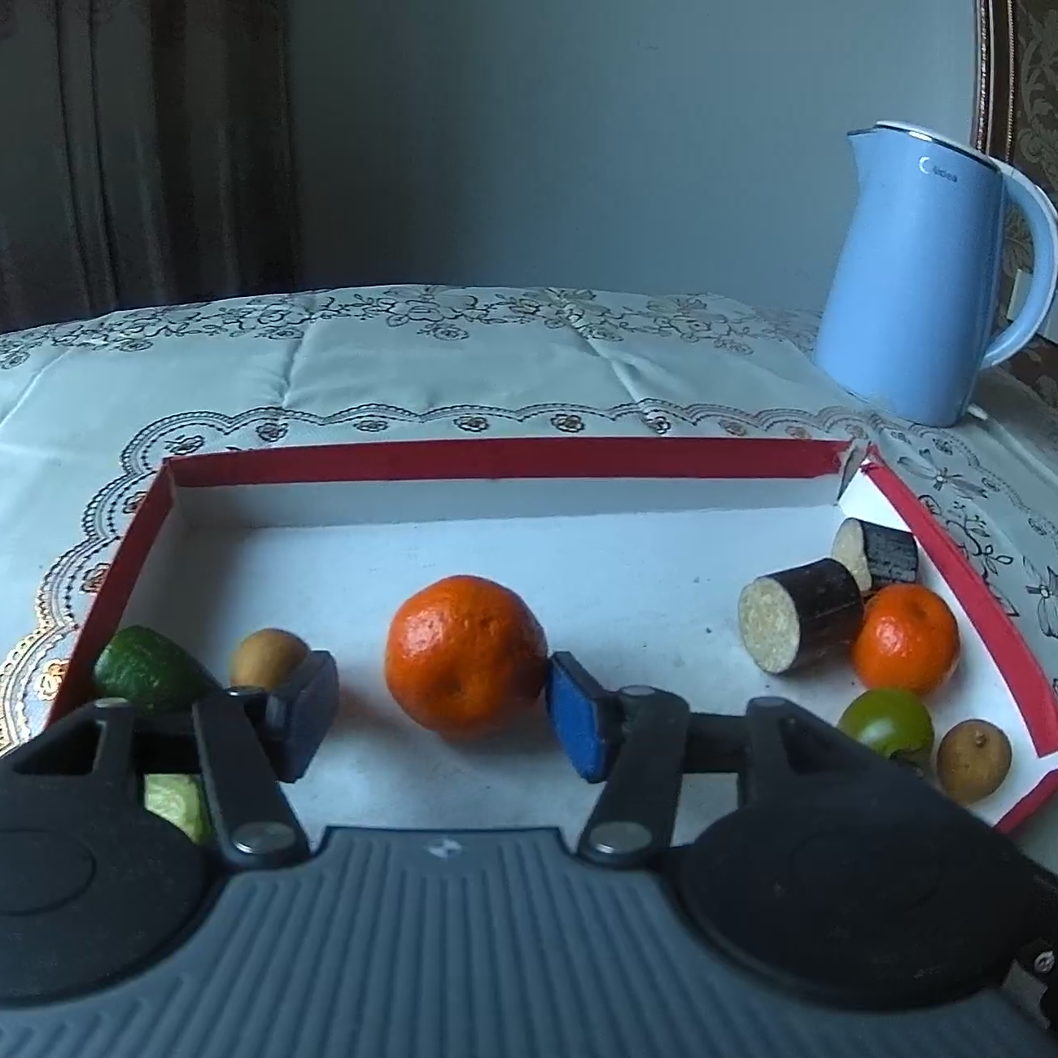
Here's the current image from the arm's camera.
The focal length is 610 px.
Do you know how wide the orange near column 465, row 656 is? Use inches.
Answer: 1.6 in.
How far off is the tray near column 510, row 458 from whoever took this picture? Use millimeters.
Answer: 234 mm.
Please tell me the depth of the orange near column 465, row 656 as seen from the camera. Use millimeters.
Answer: 143 mm.
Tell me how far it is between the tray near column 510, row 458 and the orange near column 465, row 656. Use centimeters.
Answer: 10.9 cm.
